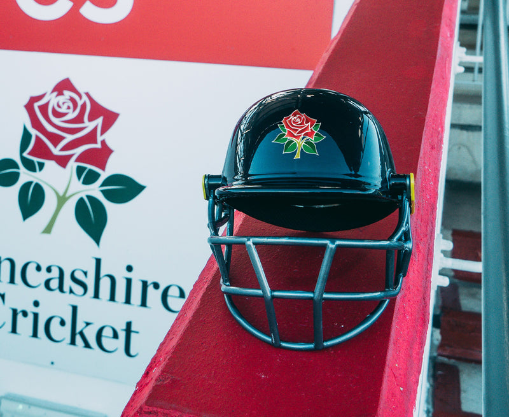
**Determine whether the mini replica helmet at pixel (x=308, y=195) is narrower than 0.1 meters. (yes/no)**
no

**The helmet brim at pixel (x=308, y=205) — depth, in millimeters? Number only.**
448

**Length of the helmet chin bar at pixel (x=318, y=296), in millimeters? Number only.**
109

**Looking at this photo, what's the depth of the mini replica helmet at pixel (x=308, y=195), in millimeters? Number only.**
406

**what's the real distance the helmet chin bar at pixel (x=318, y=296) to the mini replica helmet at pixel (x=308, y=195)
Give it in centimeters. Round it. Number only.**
6

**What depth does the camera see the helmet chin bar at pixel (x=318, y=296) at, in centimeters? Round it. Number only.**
39

